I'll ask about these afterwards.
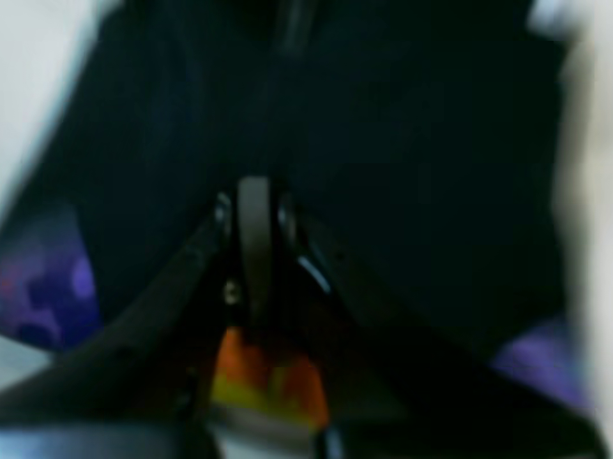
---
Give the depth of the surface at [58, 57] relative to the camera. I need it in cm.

22.3 cm

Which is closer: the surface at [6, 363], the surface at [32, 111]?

The surface at [6, 363]

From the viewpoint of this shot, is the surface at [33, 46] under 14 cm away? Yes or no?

No

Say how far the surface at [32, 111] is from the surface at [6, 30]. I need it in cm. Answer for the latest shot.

8.6 cm

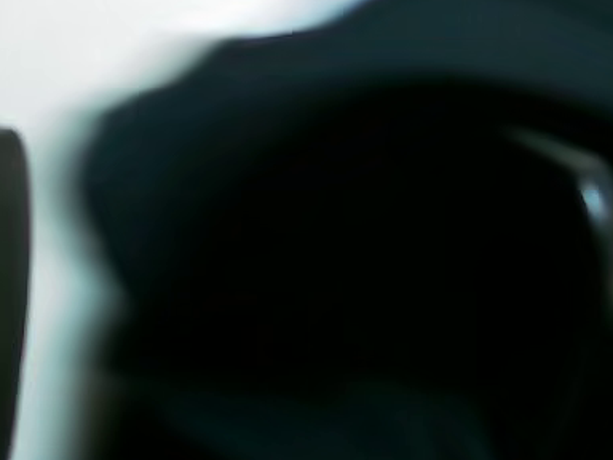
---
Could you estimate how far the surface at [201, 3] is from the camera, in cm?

27.2 cm

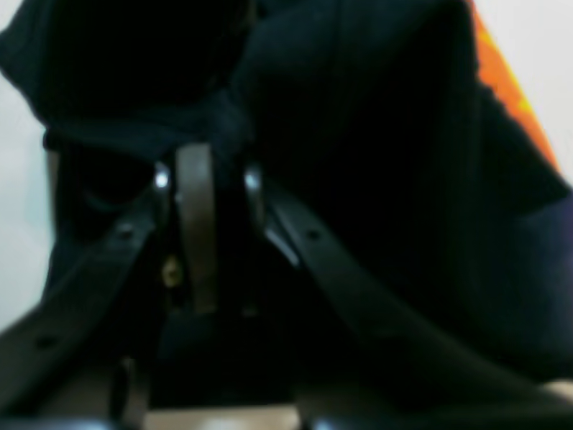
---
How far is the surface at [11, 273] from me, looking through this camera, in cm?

18.7 cm

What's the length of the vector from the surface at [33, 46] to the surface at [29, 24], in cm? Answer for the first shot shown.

2.5 cm

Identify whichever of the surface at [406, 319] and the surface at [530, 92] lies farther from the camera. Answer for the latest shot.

The surface at [530, 92]

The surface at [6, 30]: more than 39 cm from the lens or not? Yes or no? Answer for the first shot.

No

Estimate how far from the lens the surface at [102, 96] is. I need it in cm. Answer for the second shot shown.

25.8 cm

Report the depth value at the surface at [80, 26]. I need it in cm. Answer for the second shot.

27.3 cm

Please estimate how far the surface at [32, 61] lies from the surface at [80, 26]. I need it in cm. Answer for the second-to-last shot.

1.9 cm

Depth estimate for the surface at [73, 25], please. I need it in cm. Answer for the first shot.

23.1 cm

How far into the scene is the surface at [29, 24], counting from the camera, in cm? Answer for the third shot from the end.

23.4 cm

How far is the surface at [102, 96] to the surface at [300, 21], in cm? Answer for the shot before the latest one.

6.3 cm

